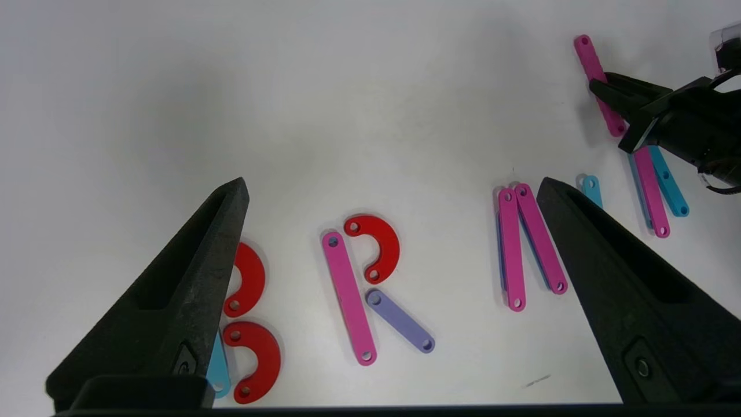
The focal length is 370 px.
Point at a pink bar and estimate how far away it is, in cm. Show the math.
Position in the image: (333, 244)
Edges: (330, 232), (369, 365)
Size in the image = √((369 - 330)² + (365 - 232)²) = 139 px
True size ≈ 13.3 cm
Depth = focal length × true size / size in the image = 370 × 13.3 / 139 = 35.4 cm
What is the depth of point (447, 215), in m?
0.391
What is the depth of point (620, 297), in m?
0.090
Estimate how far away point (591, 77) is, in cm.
43.9
